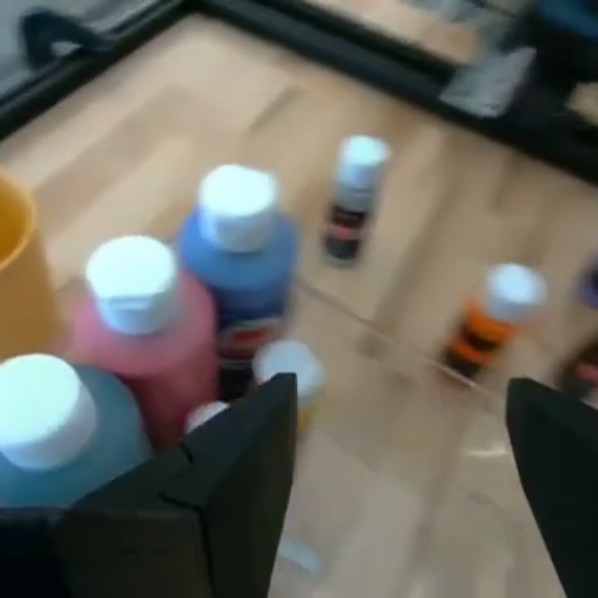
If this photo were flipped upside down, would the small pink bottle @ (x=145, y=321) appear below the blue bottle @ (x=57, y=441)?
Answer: Yes.
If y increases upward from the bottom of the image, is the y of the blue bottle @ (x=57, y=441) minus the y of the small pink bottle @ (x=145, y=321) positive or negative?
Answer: Negative.
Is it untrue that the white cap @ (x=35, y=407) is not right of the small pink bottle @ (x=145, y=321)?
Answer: No.
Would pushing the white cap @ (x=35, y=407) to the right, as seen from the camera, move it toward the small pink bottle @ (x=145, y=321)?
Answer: Yes.
